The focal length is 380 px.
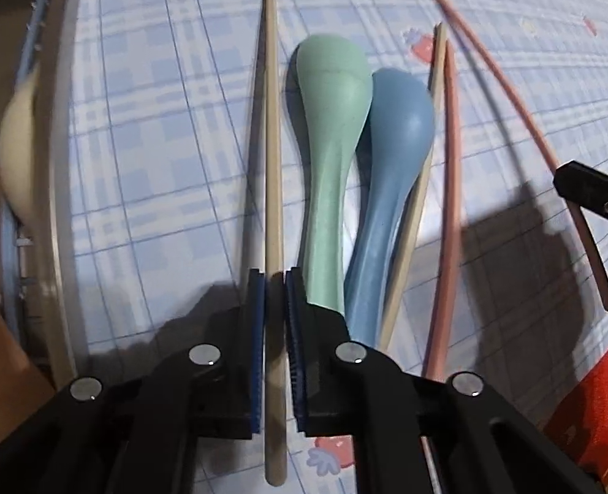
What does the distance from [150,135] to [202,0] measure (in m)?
0.081

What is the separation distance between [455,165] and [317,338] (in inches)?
5.12

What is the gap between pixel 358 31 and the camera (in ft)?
0.586

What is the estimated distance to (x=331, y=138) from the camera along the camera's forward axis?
0.149 m

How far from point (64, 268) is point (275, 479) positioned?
0.103 metres

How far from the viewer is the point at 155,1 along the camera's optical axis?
0.149 m

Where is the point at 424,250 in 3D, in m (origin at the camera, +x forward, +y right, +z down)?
(0.169, 0.056, 0.003)

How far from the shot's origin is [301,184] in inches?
6.18

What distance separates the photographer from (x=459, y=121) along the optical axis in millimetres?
188

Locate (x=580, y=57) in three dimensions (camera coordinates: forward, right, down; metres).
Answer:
(0.252, 0.269, -0.162)

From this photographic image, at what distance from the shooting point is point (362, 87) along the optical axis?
0.491 ft

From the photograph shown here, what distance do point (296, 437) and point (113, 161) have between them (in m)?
0.135

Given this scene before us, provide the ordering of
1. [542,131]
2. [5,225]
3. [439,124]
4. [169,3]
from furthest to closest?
[542,131], [439,124], [169,3], [5,225]

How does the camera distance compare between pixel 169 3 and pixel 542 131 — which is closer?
pixel 169 3

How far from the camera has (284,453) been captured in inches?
4.82

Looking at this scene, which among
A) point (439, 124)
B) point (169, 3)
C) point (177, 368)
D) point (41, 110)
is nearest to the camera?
point (177, 368)

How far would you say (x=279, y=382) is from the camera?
0.408 ft

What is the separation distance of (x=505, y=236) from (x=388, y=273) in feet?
0.256

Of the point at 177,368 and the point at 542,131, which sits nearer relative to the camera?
the point at 177,368

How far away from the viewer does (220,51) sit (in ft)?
0.510

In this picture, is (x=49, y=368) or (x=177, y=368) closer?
(x=177, y=368)

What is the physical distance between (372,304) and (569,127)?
21.4cm

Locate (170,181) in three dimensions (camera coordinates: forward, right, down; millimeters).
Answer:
(142, -53, -25)
